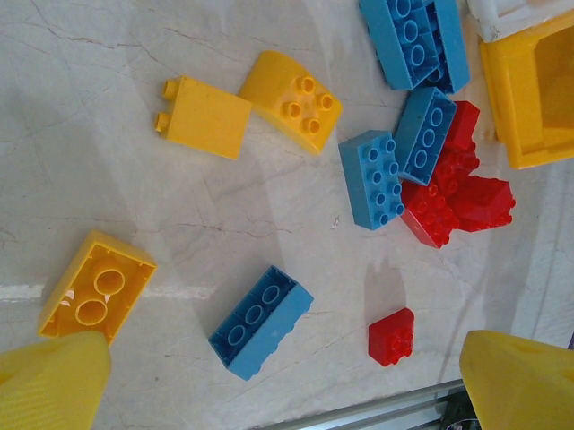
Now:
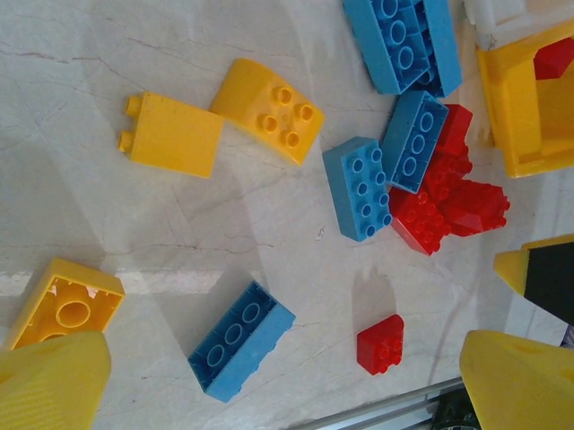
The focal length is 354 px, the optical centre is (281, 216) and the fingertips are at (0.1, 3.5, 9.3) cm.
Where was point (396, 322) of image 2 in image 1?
[407, 315]
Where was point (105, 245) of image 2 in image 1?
[137, 222]
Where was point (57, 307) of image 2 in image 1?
[95, 274]
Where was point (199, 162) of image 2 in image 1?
[228, 144]
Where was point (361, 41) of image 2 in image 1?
[376, 39]
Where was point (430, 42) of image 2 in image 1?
[441, 41]
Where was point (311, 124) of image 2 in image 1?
[331, 112]
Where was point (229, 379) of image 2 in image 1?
[249, 357]
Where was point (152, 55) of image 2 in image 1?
[188, 44]
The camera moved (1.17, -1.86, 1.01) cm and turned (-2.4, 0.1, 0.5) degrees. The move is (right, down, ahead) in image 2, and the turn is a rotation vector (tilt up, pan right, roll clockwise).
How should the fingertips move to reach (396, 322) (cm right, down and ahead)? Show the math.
Same point in image 1: (407, 315)
Lens distortion: small
With the camera's turn undone = (407, 315) rotated by (2.4, -0.1, -0.5) degrees = (406, 298)
Parallax in y = 298 - 322 = -24 px
Pixels from centre = 298 - 216 = 82 px
Depth = (focal length * move down - pixels from centre * move ahead) / parallax = (354 * (-1.86) - 82 * 1.01) / (-24) = (-658.44 - 82.82) / (-24) = -741.26 / (-24) = 30.9 cm
Right of the camera = (x - centre x) * depth / focal length = (396 - 281) * 30.9 / 354 = 10.0 cm
Down from the camera = (y - centre y) * depth / focal length = (322 - 216) * 30.9 / 354 = 9.3 cm
Offset = (right, down, depth) - fingertips = (10.0, 9.3, 30.9) - (0.1, 3.5, 9.3) = (9.9, 5.8, 21.6) cm
Is that point where the fingertips would close? no
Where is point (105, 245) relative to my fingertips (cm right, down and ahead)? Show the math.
Same point in image 1: (137, 222)
Lens distortion: small
With the camera's turn undone = (137, 222) rotated by (2.4, -0.1, -0.5) degrees = (136, 208)
Parallax in y = 208 - 245 = -37 px
Pixels from centre = 208 - 216 = -8 px
Depth = (focal length * move down - pixels from centre * move ahead) / parallax = (354 * (-1.86) - (-8) * 1.01) / (-37) = (-658.44 - (-8.08)) / (-37) = -650.36 / (-37) = 17.6 cm
Right of the camera: about -8.9 cm
Down from the camera: about 1.5 cm
Offset = (right, down, depth) - fingertips = (-8.9, 1.5, 17.6) - (0.1, 3.5, 9.3) = (-9.0, -2.0, 8.3) cm
Is that point where the fingertips would close? no
